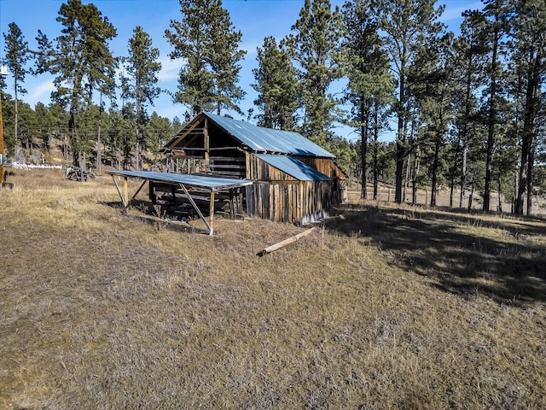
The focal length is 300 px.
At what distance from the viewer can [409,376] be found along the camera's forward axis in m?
5.17

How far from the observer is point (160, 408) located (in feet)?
14.7

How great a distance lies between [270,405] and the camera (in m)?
4.57

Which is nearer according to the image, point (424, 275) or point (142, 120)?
point (424, 275)

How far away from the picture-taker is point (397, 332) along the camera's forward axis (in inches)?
255

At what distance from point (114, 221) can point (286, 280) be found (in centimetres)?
970

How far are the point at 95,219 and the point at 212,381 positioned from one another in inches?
488

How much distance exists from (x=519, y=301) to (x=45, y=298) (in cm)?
1206

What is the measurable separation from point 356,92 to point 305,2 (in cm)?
887

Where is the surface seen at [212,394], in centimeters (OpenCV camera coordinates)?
(-96, 297, 476)

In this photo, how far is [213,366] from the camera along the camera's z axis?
5359 millimetres

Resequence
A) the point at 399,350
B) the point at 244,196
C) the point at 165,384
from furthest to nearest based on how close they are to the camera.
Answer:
the point at 244,196
the point at 399,350
the point at 165,384

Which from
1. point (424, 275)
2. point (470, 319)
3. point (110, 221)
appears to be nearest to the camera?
point (470, 319)

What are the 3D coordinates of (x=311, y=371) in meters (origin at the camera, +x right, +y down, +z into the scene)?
(0.68, 2.91, 5.31)

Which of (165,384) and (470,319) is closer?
(165,384)

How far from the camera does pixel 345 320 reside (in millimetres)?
6973

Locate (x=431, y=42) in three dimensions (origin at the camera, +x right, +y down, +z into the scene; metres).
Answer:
(12.70, -13.04, 24.31)

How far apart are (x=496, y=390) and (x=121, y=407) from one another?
5.84 meters

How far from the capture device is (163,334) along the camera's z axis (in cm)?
632

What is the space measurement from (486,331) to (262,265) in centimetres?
618

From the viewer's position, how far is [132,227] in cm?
1374

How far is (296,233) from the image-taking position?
1453 cm

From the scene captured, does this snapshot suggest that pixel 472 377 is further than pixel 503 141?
No
